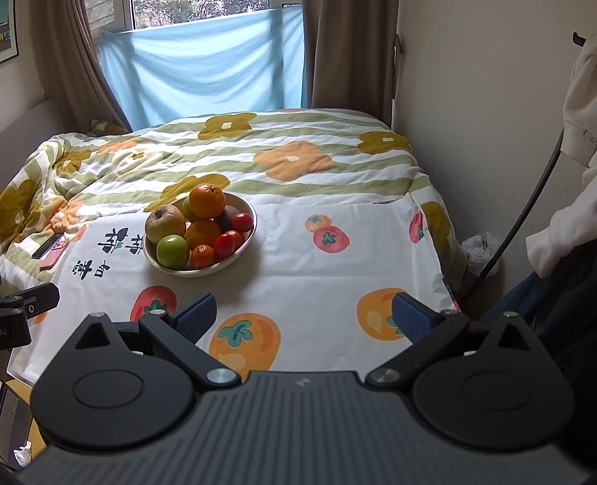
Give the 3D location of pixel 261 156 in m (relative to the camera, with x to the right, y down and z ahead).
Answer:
(-0.156, -0.282, 1.034)

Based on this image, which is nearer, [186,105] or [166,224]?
[166,224]

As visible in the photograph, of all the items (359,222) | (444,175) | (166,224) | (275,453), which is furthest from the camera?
(444,175)

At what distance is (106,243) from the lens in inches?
18.03

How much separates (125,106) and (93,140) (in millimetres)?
399

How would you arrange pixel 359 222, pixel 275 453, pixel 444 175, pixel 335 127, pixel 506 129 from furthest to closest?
pixel 335 127 > pixel 444 175 > pixel 506 129 > pixel 359 222 > pixel 275 453

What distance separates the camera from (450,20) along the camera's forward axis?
2.419 ft

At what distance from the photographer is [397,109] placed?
1.399 m

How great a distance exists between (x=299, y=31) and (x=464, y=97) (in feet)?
3.411

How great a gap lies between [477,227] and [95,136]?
214.9 cm

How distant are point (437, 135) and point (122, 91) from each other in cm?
187.1

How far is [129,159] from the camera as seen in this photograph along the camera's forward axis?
105.9 centimetres

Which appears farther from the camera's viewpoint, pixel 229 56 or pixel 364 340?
pixel 229 56

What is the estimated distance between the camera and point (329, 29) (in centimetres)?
117.3

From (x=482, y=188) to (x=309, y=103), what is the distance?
3.635ft

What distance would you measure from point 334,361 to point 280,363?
6.7 centimetres

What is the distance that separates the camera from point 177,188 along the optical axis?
2.937ft

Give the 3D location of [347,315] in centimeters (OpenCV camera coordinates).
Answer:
(6.1, 11.5, 36.0)

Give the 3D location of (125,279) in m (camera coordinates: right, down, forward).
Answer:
(-0.300, 0.083, 0.398)

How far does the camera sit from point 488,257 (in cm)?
75.6

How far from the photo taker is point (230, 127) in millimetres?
1236

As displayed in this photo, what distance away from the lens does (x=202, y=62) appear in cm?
137.3

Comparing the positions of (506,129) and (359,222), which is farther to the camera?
(506,129)
